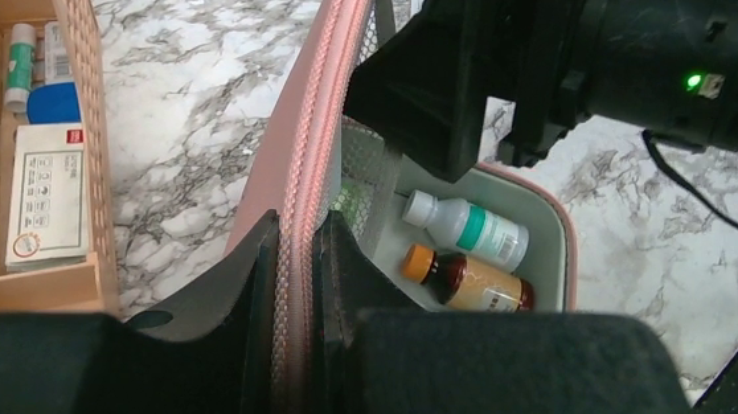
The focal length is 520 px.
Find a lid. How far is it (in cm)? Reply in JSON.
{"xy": [417, 263], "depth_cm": 40.9}
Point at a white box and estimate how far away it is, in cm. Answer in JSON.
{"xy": [49, 216], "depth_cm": 36.7}
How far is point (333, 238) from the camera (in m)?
0.117
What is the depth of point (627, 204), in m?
0.527
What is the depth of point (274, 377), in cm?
10.3
